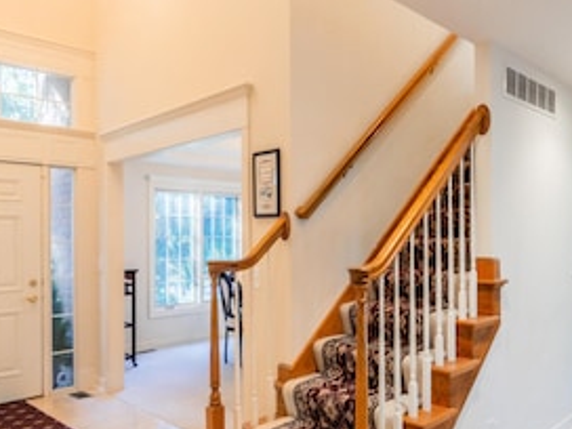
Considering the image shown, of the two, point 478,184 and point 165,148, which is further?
point 165,148

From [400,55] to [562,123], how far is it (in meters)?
1.26

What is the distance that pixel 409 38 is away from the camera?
369 cm

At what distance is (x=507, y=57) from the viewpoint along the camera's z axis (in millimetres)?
2847

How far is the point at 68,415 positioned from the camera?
4.46m

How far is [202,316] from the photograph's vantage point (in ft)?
24.0

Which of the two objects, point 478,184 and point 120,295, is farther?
point 120,295

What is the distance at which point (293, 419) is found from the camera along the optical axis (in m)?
2.80

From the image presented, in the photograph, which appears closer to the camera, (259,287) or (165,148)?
(259,287)

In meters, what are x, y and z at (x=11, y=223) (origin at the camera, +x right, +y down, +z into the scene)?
(-2.23, 0.09, 4.98)

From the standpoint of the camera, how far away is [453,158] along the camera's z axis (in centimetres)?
254

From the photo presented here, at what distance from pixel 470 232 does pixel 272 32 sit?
5.56 feet

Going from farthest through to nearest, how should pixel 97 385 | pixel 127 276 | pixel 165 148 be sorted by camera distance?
1. pixel 127 276
2. pixel 97 385
3. pixel 165 148

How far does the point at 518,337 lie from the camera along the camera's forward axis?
2.79 metres

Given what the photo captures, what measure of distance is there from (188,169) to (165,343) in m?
2.27

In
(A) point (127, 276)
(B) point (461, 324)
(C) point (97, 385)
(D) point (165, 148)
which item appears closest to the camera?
(B) point (461, 324)

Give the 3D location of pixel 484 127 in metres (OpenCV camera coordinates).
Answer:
(1.11, -0.48, 2.67)

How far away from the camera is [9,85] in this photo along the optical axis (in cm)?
507

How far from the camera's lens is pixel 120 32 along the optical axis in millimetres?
4948

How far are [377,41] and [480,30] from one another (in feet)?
3.30

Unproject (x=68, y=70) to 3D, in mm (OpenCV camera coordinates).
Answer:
(-1879, -1307, 5246)

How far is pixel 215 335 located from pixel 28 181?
298 cm

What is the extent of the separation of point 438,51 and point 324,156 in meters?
1.40
